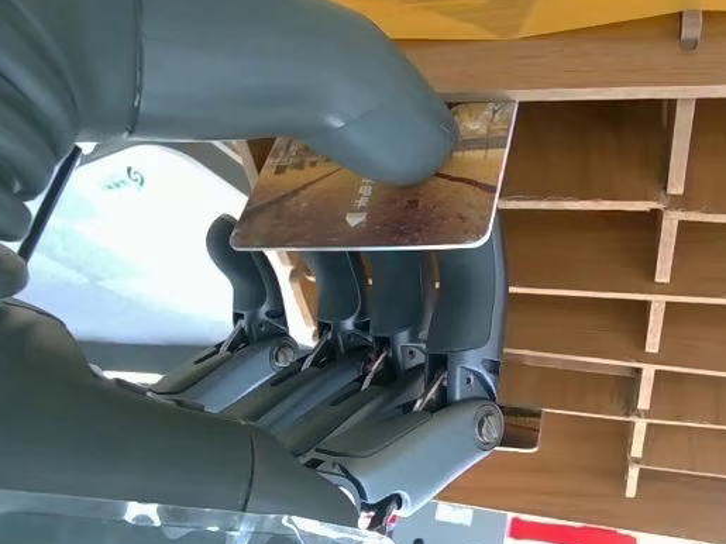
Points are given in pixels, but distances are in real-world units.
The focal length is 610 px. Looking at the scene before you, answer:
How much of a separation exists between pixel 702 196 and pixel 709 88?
0.025 m

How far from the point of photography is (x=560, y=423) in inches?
8.76

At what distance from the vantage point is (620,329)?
159mm

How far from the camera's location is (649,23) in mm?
116

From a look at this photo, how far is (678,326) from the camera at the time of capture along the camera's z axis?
15.5 centimetres

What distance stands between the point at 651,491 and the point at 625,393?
53 millimetres

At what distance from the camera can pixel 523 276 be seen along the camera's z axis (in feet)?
0.502

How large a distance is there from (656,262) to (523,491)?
11.7 cm

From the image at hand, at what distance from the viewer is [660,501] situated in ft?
0.657

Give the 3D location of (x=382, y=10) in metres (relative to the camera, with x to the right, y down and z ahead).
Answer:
(0.005, -0.059, 0.139)

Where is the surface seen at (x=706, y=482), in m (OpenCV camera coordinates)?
(0.121, 0.074, 0.197)

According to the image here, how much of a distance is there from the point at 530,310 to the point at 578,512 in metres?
0.090

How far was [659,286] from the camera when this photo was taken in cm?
13.9

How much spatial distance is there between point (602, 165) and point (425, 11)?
0.170ft

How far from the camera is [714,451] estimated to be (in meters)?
0.179

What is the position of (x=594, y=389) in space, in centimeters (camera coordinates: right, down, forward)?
(7.2, 3.6, 18.0)

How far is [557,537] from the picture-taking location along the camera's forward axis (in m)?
1.136
